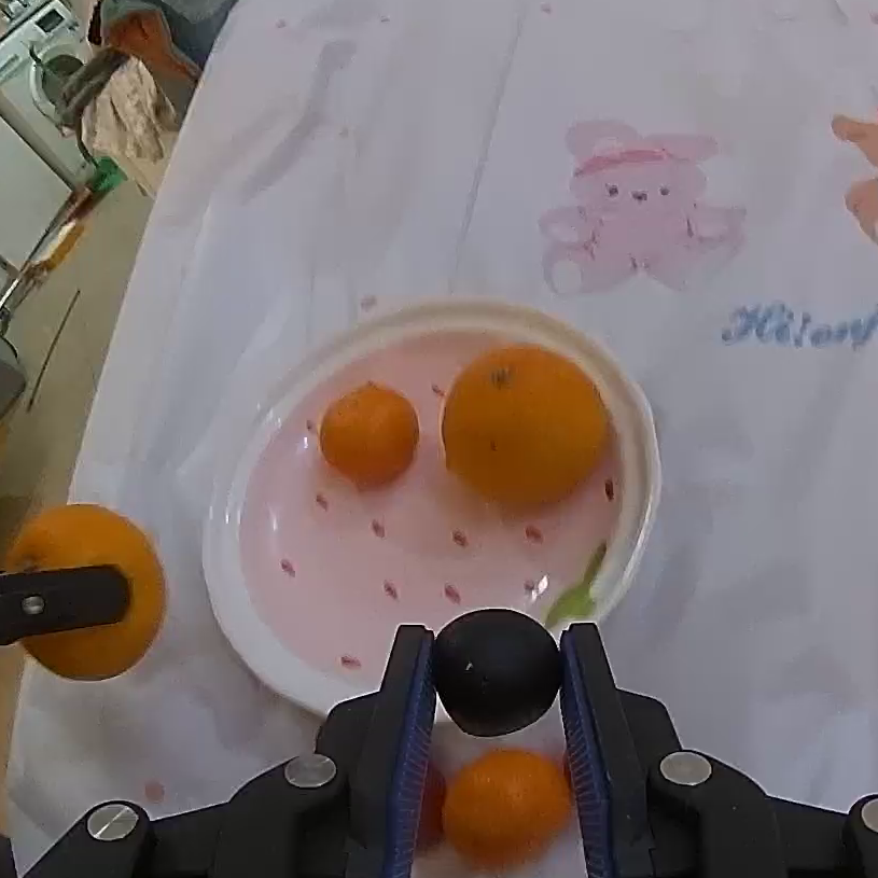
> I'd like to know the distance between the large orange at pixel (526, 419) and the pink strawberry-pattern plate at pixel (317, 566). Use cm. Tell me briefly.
They're about 11.9 cm apart.
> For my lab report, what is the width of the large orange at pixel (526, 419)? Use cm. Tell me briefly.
My estimate is 6.3 cm.
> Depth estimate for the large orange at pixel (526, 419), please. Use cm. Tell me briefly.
The large orange at pixel (526, 419) sits about 24.1 cm away.
